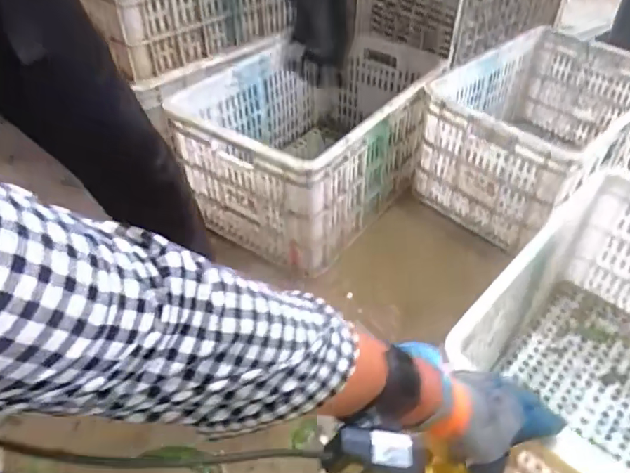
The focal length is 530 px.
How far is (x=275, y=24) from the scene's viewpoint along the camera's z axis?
1.08 metres

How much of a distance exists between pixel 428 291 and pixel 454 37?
0.50 m

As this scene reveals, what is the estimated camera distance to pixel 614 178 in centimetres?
79.4

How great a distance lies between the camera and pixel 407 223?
44.67 inches

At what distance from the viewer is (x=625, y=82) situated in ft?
3.62

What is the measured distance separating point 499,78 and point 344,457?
1031 mm

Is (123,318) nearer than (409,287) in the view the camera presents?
Yes

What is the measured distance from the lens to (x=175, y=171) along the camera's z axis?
0.67 metres

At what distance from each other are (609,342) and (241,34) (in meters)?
0.90

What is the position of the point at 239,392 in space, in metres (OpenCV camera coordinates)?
(-0.040, 0.084, 0.287)

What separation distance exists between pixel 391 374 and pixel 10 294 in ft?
0.80

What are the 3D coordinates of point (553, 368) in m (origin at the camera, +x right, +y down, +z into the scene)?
(0.397, 0.220, 0.847)

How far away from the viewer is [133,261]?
0.25 meters

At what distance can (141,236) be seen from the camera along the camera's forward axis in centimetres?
26.3

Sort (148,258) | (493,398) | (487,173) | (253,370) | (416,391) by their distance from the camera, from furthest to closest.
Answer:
1. (487,173)
2. (493,398)
3. (416,391)
4. (253,370)
5. (148,258)

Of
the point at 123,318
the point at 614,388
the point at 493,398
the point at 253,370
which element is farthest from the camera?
the point at 614,388

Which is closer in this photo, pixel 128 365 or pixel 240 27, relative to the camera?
pixel 128 365

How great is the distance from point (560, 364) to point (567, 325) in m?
0.09

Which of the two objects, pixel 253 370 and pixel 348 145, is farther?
pixel 348 145

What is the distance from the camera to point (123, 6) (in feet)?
2.88

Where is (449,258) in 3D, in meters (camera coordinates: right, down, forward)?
(0.283, 0.046, 1.083)

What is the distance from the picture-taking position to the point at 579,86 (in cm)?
118.4

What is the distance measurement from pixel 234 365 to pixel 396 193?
997mm
